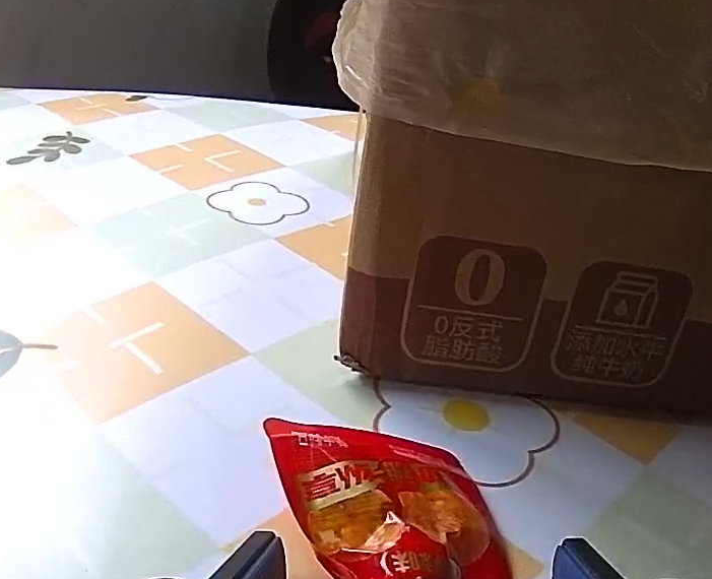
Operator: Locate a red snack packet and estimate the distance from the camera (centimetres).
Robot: (399, 570), 14.7 centimetres
